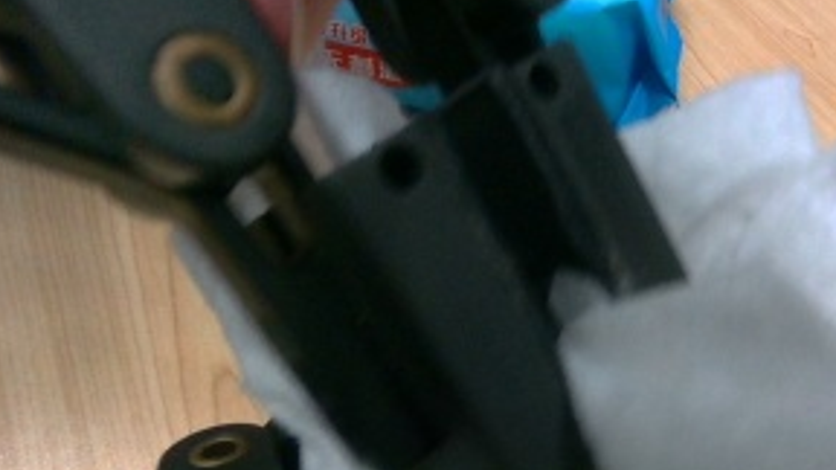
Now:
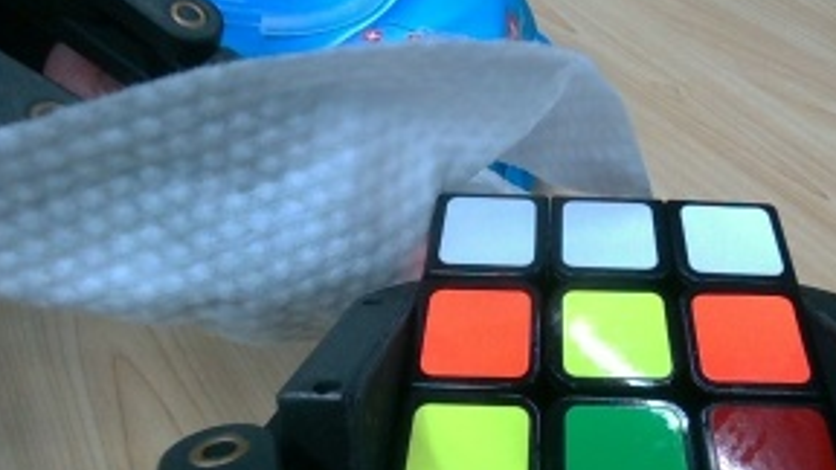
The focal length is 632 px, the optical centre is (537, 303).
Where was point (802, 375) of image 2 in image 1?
out of view
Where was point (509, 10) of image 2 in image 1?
out of view
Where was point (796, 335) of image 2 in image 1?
out of view
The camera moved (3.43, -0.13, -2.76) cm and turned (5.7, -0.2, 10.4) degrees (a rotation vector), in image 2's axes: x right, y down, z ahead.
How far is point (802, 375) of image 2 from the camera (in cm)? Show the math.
In image 1: out of view, so can't triangulate
Depth ≈ 7.6 cm
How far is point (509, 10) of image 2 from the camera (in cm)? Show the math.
In image 1: out of view, so can't triangulate
Depth ≈ 26.5 cm
